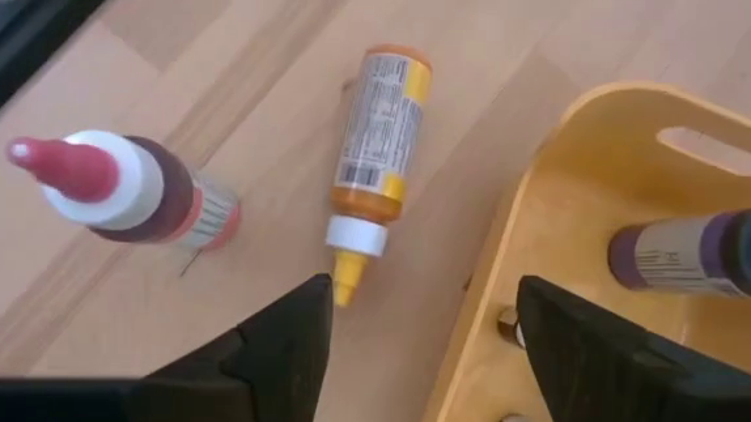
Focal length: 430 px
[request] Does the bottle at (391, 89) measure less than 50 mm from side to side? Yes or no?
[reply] yes
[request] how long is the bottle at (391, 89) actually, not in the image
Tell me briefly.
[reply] At its longest, the bottle at (391, 89) measures roughly 122 mm.
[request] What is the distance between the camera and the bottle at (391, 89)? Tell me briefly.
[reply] The camera sees the bottle at (391, 89) at a depth of 192 mm.
